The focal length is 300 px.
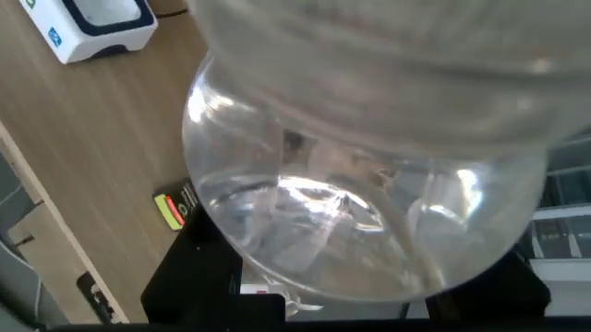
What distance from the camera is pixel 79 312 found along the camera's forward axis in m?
0.480

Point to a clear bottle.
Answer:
(359, 203)

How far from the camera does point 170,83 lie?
449 mm

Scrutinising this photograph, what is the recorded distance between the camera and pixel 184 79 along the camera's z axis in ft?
1.531

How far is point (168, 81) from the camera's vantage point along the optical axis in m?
0.447
